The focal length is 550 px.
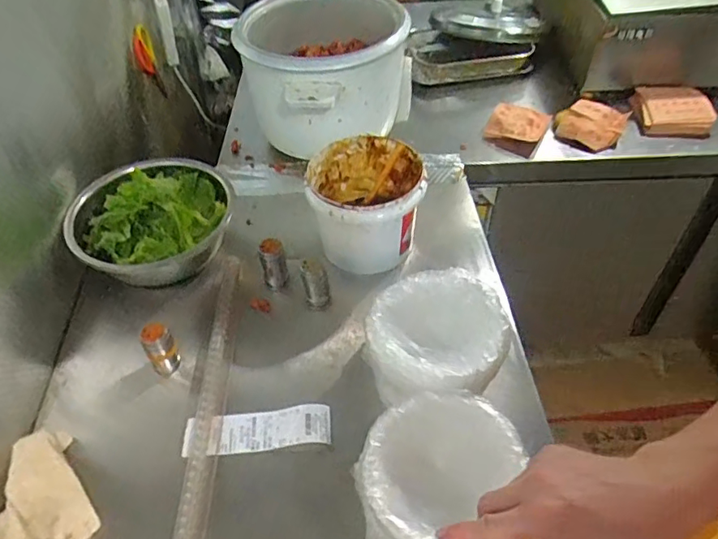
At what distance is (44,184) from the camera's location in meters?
0.80

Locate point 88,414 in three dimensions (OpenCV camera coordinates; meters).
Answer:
(-0.391, 0.209, 0.780)

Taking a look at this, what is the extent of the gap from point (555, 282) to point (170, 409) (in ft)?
3.06

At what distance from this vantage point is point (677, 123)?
0.99 m

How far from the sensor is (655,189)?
105.1cm

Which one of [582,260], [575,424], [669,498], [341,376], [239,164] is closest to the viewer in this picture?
[669,498]

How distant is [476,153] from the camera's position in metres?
1.08

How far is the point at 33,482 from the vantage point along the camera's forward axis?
2.076 feet

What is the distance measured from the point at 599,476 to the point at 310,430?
1.407 feet

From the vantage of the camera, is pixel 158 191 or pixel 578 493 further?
pixel 158 191

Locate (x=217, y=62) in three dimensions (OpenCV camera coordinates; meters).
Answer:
(-0.398, -0.582, 1.529)

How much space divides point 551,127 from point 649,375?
2.776 feet

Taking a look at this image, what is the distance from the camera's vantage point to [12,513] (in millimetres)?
623

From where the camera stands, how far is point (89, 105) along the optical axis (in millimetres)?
921

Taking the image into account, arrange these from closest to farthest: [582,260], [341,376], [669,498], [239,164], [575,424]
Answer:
1. [669,498]
2. [341,376]
3. [239,164]
4. [582,260]
5. [575,424]

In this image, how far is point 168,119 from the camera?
1.23 meters

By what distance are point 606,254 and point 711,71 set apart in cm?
42.3

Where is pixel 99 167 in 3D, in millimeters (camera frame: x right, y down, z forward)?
(-446, -175, 928)

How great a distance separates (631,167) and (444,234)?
1.194 ft

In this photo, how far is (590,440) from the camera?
1439mm

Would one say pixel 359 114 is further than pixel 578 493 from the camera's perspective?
Yes

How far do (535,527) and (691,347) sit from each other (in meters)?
1.29
